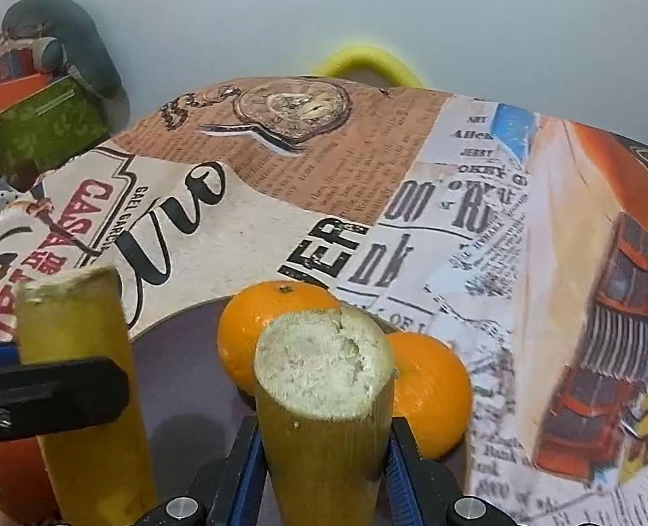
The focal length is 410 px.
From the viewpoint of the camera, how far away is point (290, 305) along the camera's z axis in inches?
7.42

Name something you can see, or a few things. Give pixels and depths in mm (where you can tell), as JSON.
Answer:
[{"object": "plate", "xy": [192, 375], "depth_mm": 218}, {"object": "oranges", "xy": [266, 322]}]

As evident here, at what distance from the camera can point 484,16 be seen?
3.012 feet

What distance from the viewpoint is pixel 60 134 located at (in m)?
1.214

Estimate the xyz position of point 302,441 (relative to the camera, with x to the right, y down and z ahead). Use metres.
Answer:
(-0.005, 0.038, 0.083)

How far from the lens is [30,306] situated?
93mm

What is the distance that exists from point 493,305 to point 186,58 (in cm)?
133.6

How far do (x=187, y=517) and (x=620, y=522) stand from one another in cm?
20.1

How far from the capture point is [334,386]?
0.275 ft

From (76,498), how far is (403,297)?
8.63 inches

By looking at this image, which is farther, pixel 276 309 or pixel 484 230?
pixel 484 230

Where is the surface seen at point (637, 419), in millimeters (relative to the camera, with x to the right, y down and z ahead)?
(185, 82, 179)

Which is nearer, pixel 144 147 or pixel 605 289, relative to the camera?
pixel 605 289

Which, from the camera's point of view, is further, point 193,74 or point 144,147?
point 193,74

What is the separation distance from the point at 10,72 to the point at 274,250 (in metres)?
1.399

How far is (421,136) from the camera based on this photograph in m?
0.415

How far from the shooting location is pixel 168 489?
6.41 inches

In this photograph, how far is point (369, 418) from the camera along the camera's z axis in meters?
0.082
